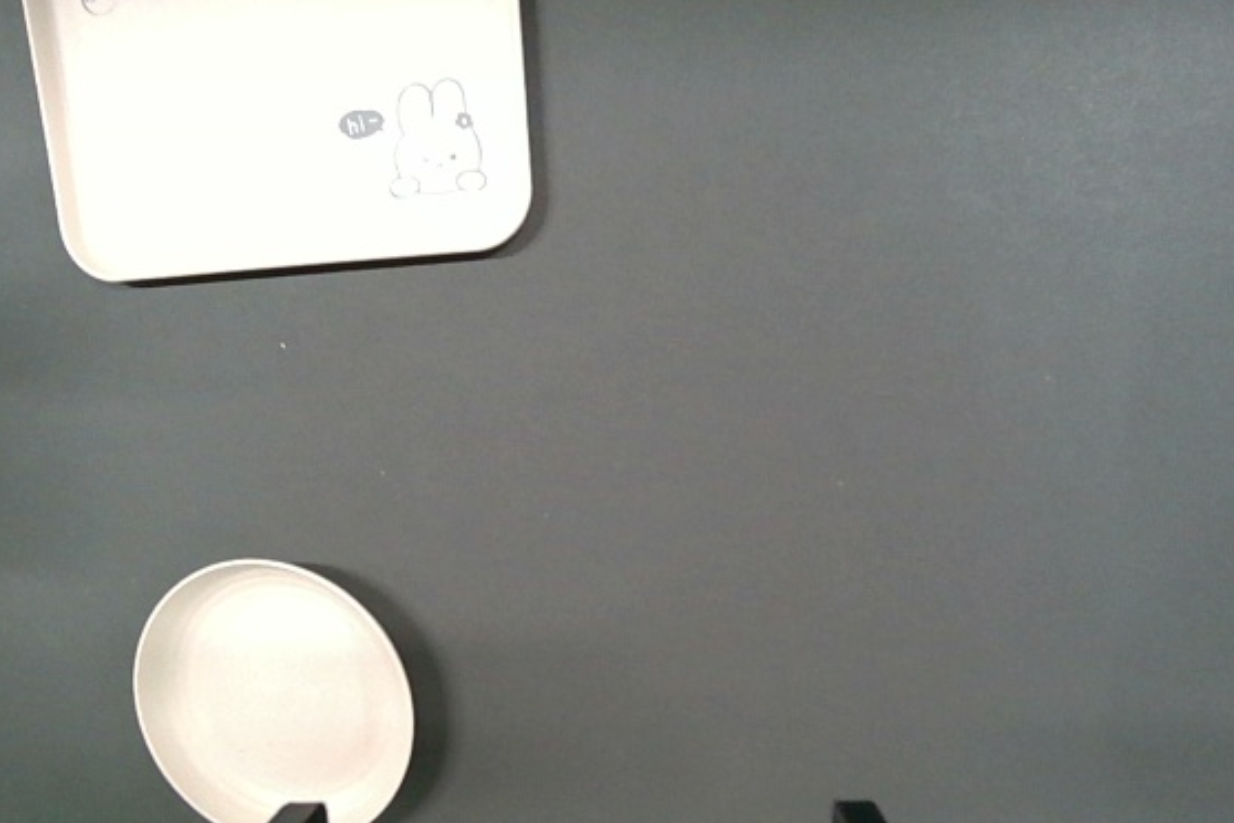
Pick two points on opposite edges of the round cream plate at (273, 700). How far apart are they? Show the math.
Actual size ≈ 19.2 cm
Opposite edges: (134, 693), (413, 706)
Size in the image = sqrt((413 - 134)^2 + (706 - 693)^2) = 279 px
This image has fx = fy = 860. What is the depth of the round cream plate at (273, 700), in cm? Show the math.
Depth = focal length * actual size / size in the image = 860 * 19.2 / 279 = 59.2 cm
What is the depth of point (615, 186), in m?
0.485
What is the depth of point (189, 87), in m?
0.514
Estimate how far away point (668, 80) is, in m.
0.471
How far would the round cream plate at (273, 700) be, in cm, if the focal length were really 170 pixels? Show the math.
Depth = focal length * actual size / size in the image = 170 * 19.2 / 279 = 11.7 cm
